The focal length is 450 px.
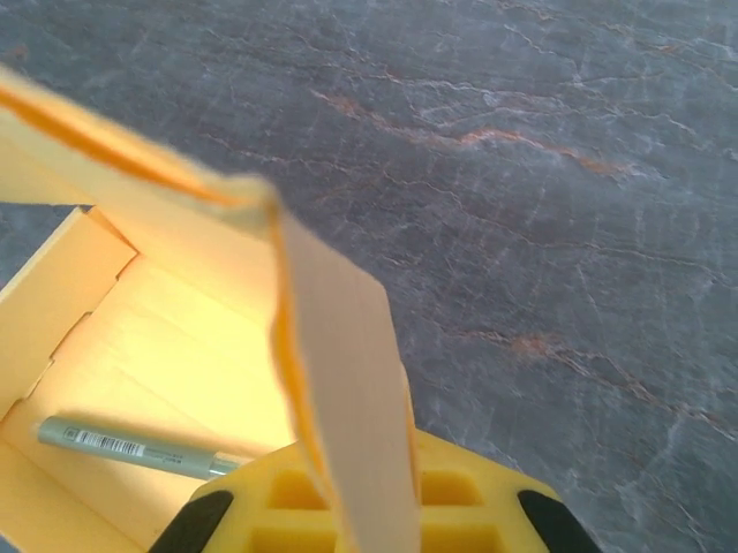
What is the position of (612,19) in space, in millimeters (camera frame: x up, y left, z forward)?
(147, -139, 259)

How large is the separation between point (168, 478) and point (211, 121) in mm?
192

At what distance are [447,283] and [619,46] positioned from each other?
0.17m

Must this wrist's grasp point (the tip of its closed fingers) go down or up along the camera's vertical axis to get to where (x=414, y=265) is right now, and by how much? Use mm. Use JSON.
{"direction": "up", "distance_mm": 39}

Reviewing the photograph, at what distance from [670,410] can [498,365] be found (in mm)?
69

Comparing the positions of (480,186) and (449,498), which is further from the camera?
(480,186)

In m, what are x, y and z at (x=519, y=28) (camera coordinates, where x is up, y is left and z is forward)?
(0.145, -0.086, 0.264)

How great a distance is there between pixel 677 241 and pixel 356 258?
0.15 meters

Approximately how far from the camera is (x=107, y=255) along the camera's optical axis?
20.8cm

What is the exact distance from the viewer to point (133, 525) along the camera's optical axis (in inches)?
7.01

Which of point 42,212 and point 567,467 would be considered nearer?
point 567,467

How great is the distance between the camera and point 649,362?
0.19 metres

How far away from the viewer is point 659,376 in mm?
184

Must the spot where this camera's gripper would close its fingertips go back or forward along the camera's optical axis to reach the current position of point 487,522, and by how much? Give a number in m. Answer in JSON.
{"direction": "back", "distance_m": 0.035}

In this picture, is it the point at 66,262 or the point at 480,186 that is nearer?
the point at 66,262

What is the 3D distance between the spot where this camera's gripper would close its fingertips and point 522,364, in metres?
0.12

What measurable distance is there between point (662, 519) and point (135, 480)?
0.21m

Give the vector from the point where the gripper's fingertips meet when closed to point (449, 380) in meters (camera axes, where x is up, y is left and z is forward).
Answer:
(-0.011, -0.032, 0.100)

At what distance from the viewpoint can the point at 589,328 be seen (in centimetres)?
19.5

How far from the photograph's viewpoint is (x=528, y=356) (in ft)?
0.63

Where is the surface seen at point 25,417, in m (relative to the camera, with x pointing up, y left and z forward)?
(-0.063, 0.152, 0.195)

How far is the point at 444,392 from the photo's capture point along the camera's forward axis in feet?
0.63

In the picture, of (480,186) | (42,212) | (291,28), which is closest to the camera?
(480,186)

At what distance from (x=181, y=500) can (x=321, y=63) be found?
241mm

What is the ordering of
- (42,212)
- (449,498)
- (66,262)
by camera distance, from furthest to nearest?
(42,212), (66,262), (449,498)

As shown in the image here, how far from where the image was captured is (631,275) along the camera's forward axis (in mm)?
201

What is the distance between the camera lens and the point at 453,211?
223mm
